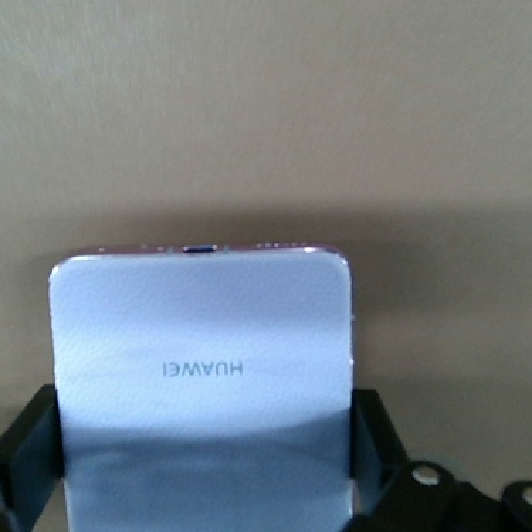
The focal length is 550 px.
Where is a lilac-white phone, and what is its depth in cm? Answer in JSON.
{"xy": [204, 363], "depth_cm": 12.8}
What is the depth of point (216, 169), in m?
0.148
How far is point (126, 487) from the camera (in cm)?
13.1
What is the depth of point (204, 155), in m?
0.147
